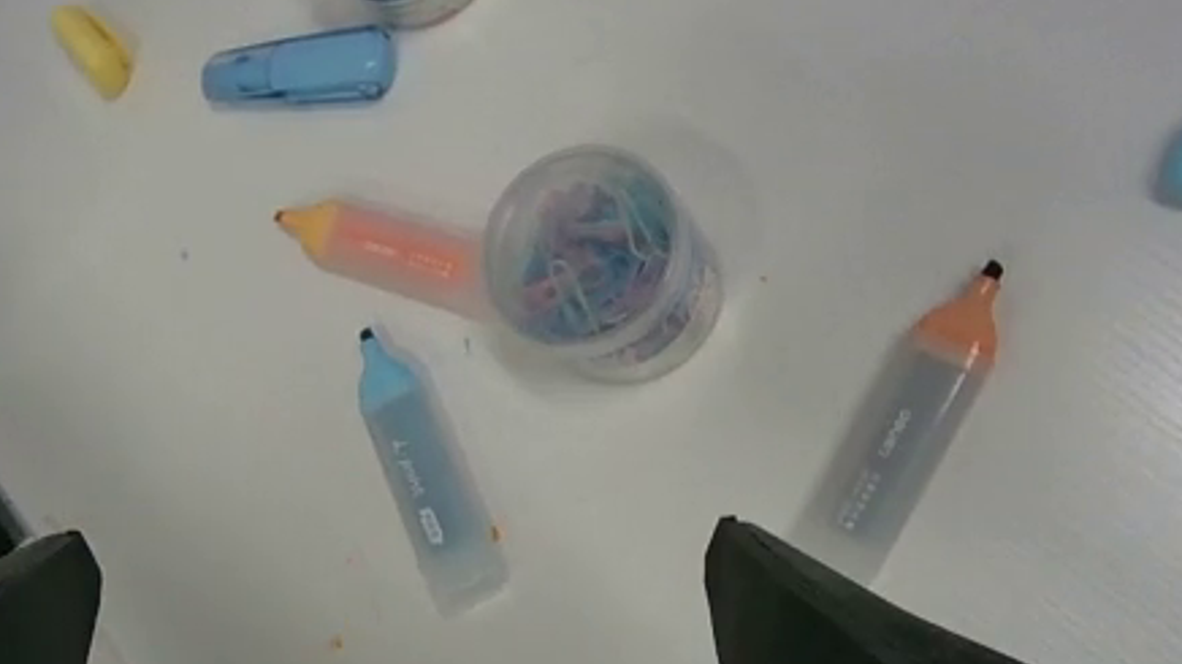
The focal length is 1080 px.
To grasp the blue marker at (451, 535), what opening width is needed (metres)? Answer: 0.025m
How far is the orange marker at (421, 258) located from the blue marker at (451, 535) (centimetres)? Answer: 9.6cm
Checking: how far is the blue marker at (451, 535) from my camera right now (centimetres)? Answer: 34.9cm
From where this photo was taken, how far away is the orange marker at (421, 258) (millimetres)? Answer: 371mm
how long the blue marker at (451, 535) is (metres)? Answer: 0.101m
